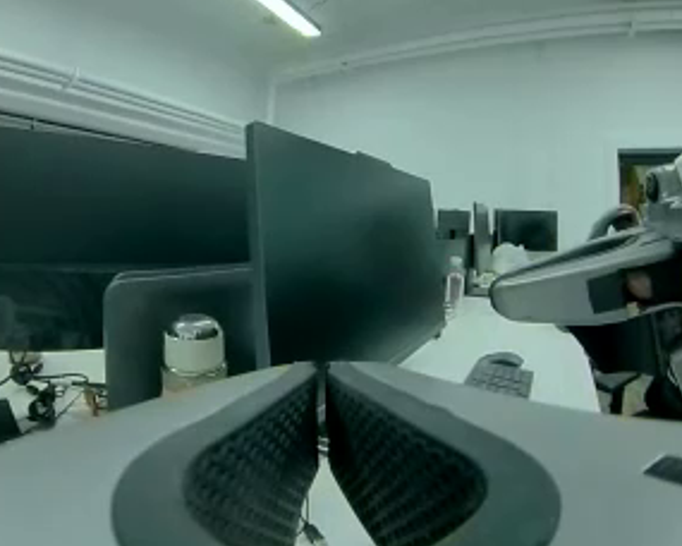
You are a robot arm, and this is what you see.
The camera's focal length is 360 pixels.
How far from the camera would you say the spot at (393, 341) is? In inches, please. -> 22.4 inches
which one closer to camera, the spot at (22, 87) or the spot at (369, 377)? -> the spot at (369, 377)
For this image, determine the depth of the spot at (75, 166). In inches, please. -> 19.5 inches
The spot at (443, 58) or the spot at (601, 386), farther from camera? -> the spot at (443, 58)
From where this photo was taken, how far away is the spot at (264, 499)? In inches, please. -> 3.5 inches
